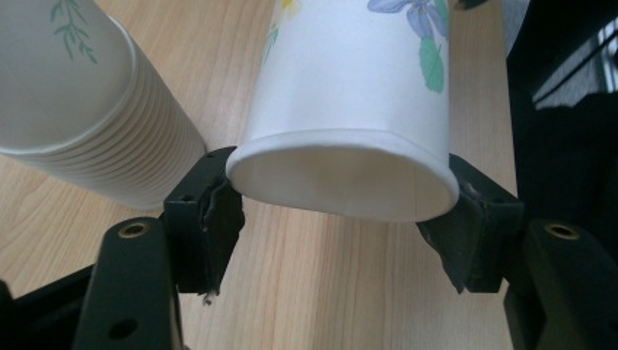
Quick one: pixel (225, 232) nearer the lens than the cup at pixel (350, 131)? Answer yes or no. -> no
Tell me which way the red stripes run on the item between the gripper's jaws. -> No red stripes; it has a floral print.
Quick one: depth of pixel (557, 289)? -> 0.05 meters
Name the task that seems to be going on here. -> Stacking or unstacking paper cups.
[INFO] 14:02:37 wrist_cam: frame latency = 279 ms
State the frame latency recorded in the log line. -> The frame latency recorded is 279 ms.
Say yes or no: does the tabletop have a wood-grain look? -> Yes, it does.
